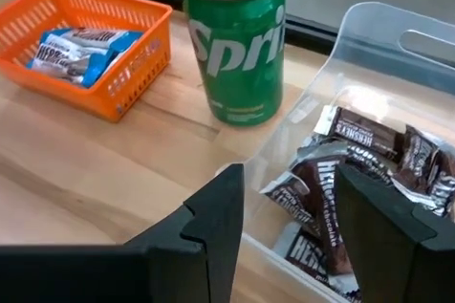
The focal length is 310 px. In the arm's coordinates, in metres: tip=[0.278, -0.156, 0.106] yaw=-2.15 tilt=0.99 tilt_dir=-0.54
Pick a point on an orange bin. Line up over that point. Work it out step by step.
Orange bin: pixel (63, 3)
Where the gripper would land: (296, 259)
Error right in the image ≈ -0.227 m
Error up in the image ≈ 0.245 m
Image right, in the arm's axes = (cos(yaw), sin(yaw)) = (cos(-2.15), sin(-2.15)) = (-0.547, -0.837)
Image up, in the arm's axes = (-sin(yaw), cos(yaw)) = (0.837, -0.547)
Move = error right · image right + error up · image up = -0.227 · (-0.547, -0.837) + 0.245 · (0.837, -0.547) = (0.329, 0.056) m
Target = tip + move = (0.278, -0.156) + (0.329, 0.056) = (0.607, -0.100) m
Length of the move = √(0.329² + 0.056²) = 0.334 m
Lined up before the move (within 0.02 m)? 0.334 ≥ 0.02, so no
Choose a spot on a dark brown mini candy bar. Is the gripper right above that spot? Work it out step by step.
Dark brown mini candy bar: pixel (341, 124)
Where the gripper would land: (296, 259)
Error right in the image ≈ 0.041 m
Error up in the image ≈ 0.098 m
Image right, in the arm's axes = (cos(yaw), sin(yaw)) = (cos(-2.15), sin(-2.15)) = (-0.547, -0.837)
Image up, in the arm's axes = (-sin(yaw), cos(yaw)) = (0.837, -0.547)
Move = error right · image right + error up · image up = 0.041 · (-0.547, -0.837) + 0.098 · (0.837, -0.547) = (0.060, -0.088) m
Target = tip + move = (0.278, -0.156) + (0.060, -0.088) = (0.338, -0.244) m
Length of the move = √(0.060² + (-0.088)²) = 0.107 m
Lined up (within 0.02 m)? 0.107 ≥ 0.02, so no
